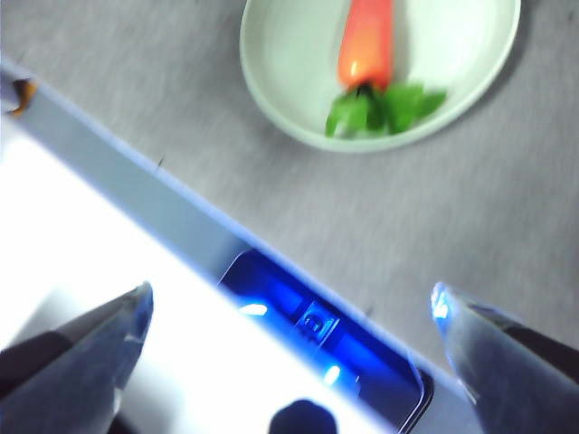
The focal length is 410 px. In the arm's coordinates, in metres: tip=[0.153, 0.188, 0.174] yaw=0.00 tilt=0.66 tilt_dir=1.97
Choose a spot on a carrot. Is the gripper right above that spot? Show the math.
Carrot: pixel (366, 62)
Where the gripper would land: (361, 304)
Error right in the image ≈ 0.014 m
Error up in the image ≈ 0.158 m
Image right, in the arm's axes = (cos(yaw), sin(yaw)) = (cos(0.00), sin(0.00)) = (1.000, 0.000)
Image up, in the arm's axes = (-sin(yaw), cos(yaw)) = (0.000, 1.000)
Move = error right × image right + error up × image up = 0.014 × (1.000, 0.000) + 0.158 × (0.000, 1.000) = (0.014, 0.158) m
New position = tip + move = (0.153, 0.188) + (0.014, 0.158) = (0.167, 0.346) m
Distance to move = √(0.014² + 0.158²) = 0.159 m
Lined up (within 0.02 m)? 0.159 ≥ 0.02, so no
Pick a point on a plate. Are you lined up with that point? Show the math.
Plate: pixel (453, 44)
Where the gripper would land: (361, 304)
Error right in the image ≈ 0.073 m
Error up in the image ≈ 0.185 m
Image right, in the arm's axes = (cos(yaw), sin(yaw)) = (cos(0.00), sin(0.00)) = (1.000, 0.000)
Image up, in the arm's axes = (-sin(yaw), cos(yaw)) = (0.000, 1.000)
Move = error right × image right + error up × image up = 0.073 × (1.000, 0.000) + 0.185 × (0.000, 1.000) = (0.073, 0.185) m
New position = tip + move = (0.153, 0.188) + (0.073, 0.185) = (0.226, 0.373) m
Distance to move = √(0.073² + 0.185²) = 0.199 m
Lined up (within 0.02 m)? 0.199 ≥ 0.02, so no
